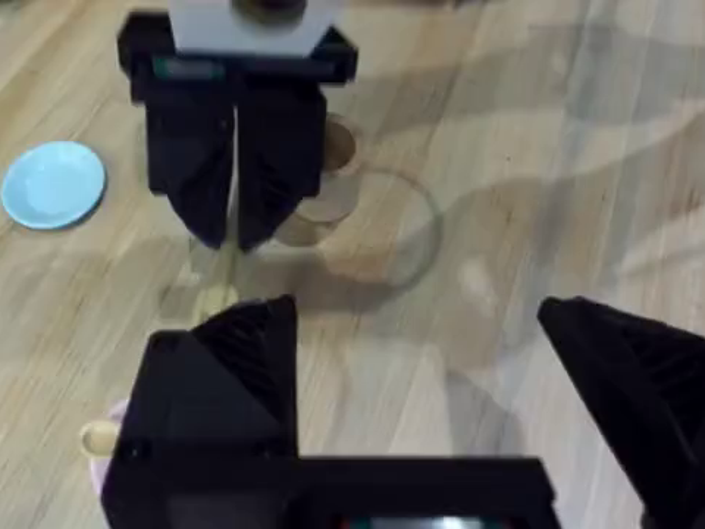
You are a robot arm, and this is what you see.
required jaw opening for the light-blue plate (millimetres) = 79
